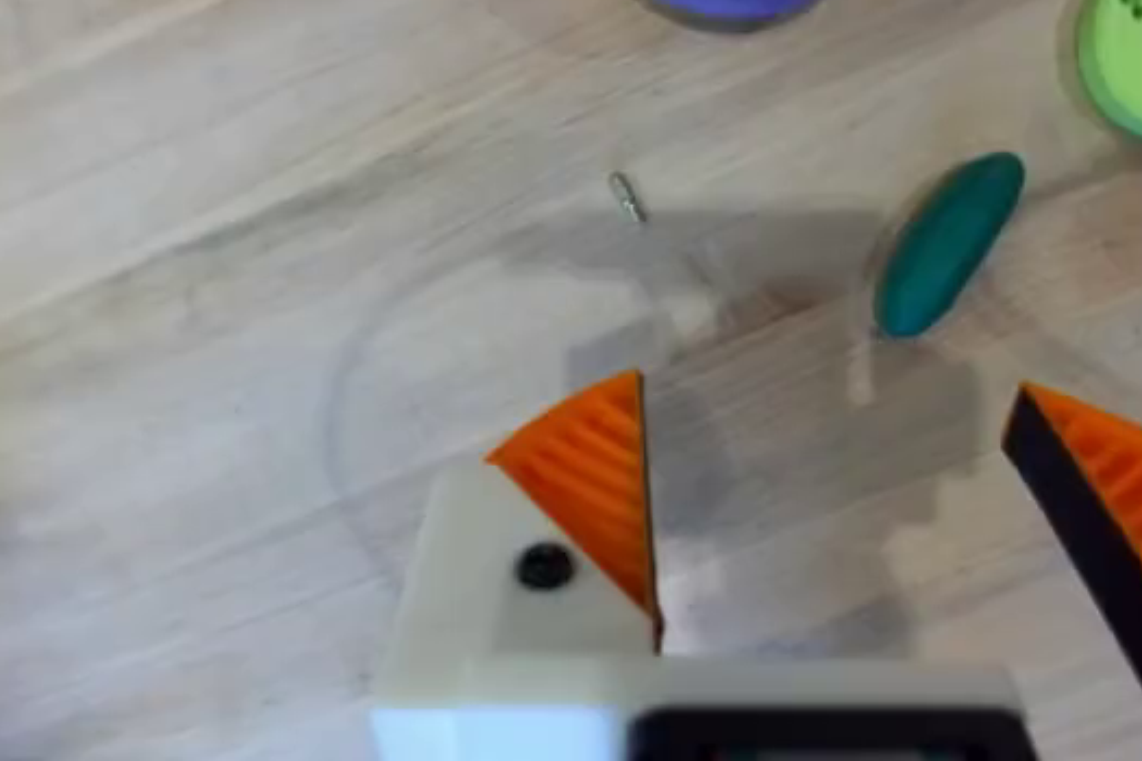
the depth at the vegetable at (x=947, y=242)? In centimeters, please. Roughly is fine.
I'd estimate 33 centimeters.
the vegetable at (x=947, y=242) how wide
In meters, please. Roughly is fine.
Maybe 0.03 meters.
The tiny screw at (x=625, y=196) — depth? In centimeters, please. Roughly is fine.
The depth is 36 centimeters.
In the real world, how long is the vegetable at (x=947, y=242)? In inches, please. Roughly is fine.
About 4 inches.
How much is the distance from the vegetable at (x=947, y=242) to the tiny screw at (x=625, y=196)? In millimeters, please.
It comes to 141 millimeters.
